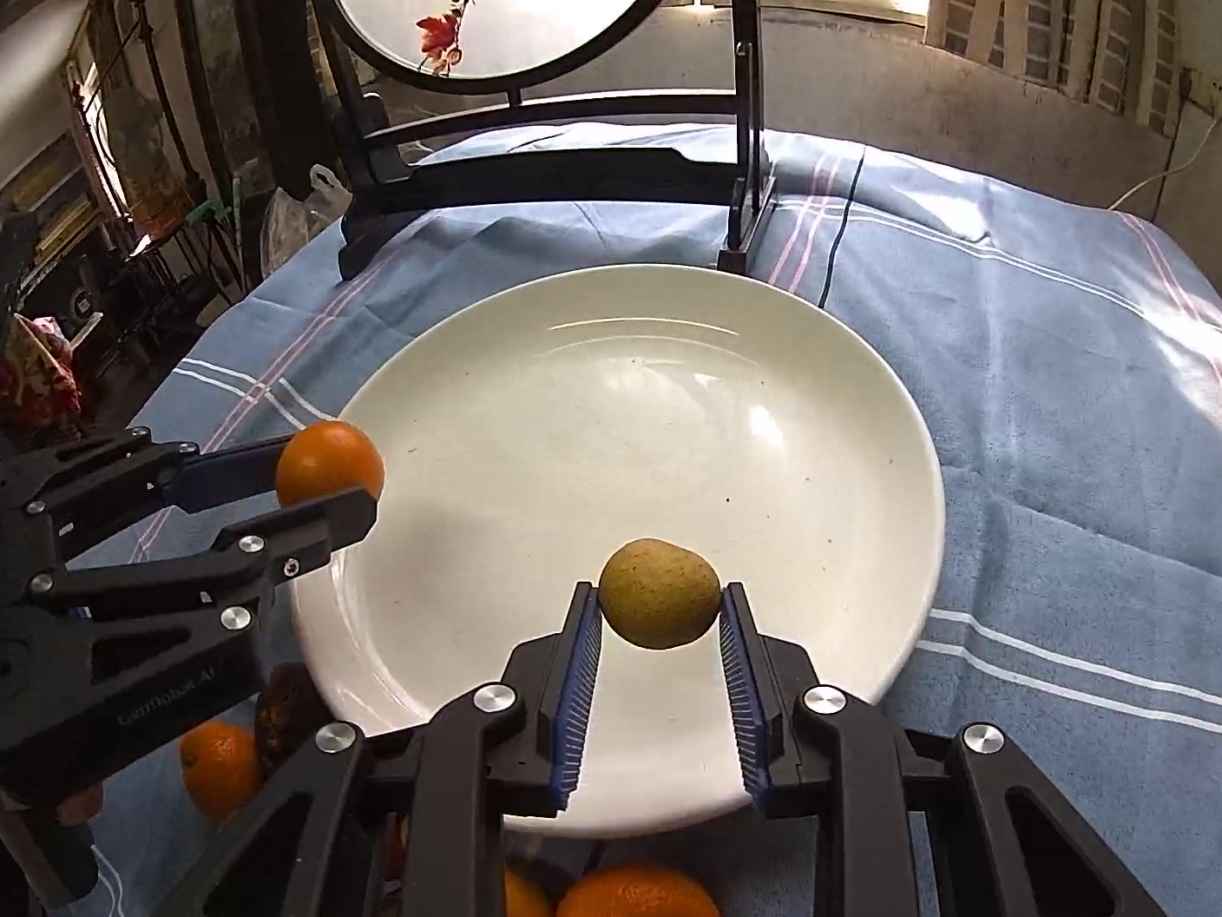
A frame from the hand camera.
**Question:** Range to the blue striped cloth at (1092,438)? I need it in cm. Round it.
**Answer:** 21 cm.

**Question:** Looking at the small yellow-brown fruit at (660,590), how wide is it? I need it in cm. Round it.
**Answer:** 3 cm.

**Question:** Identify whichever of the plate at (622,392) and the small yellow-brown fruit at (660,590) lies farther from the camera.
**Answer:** The plate.

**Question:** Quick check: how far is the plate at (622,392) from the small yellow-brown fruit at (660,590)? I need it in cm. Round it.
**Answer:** 15 cm.

